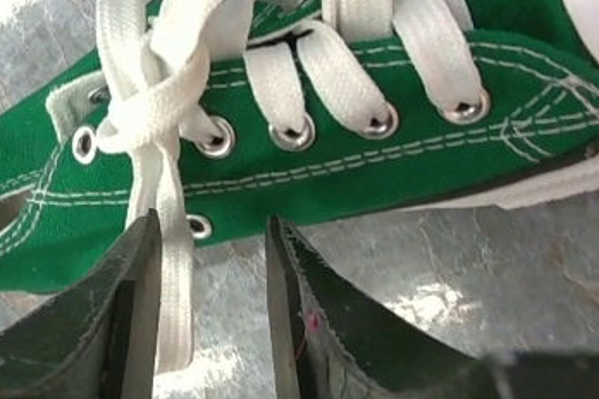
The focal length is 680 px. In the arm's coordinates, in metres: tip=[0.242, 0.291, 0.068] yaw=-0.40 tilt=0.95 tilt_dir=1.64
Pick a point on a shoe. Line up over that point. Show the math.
Shoe: at (503, 2)
Where the gripper would land: (247, 224)
Gap right in the image ≈ 0.059 m
Gap up in the image ≈ 0.046 m
Image right, in the arm's axes = (cos(yaw), sin(yaw)) = (cos(-0.40), sin(-0.40)) = (0.921, -0.389)
Image up, in the arm's axes = (-sin(yaw), cos(yaw)) = (0.389, 0.921)
Move = gap right * image right + gap up * image up = 0.059 * (0.921, -0.389) + 0.046 * (0.389, 0.921) = (0.072, 0.019) m
Goal = tip + move = (0.242, 0.291) + (0.072, 0.019) = (0.314, 0.310) m
Distance to move = sqrt(0.072^2 + 0.019^2) = 0.074 m
Already lined up (within 0.02 m)? 0.074 >= 0.02, so no
